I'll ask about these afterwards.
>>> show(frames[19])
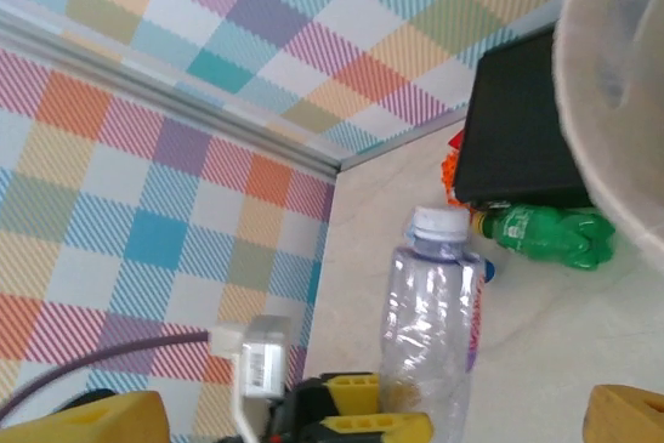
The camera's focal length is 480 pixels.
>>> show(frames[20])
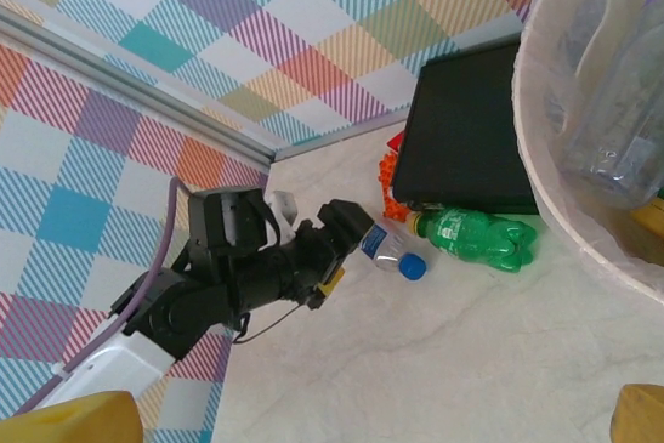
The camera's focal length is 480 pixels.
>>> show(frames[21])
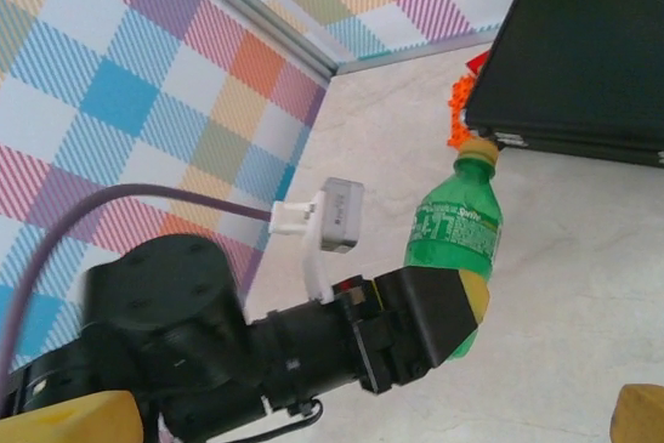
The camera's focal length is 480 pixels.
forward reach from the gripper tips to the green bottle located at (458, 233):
8.3 in.
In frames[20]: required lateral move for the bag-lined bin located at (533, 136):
Right.
